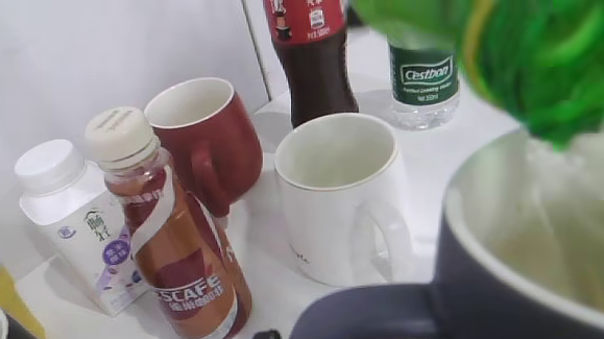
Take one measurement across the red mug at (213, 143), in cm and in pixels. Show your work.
Physical size ≈ 11.1 cm
Endpoints: (180, 84), (242, 195)
Apparent size = √((242 − 180)² + (195 − 84)²) = 127 px
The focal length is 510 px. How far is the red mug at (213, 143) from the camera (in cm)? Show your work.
Distance from the camera = focal length × physical size ÷ apparent size = 510 × 11.1 ÷ 127 = 44.6 cm
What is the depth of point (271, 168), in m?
0.47
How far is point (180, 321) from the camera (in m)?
0.32
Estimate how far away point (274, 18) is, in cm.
38.0
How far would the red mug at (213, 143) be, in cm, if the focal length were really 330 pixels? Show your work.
Distance from the camera = focal length × physical size ÷ apparent size = 330 × 11.1 ÷ 127 = 28.8 cm
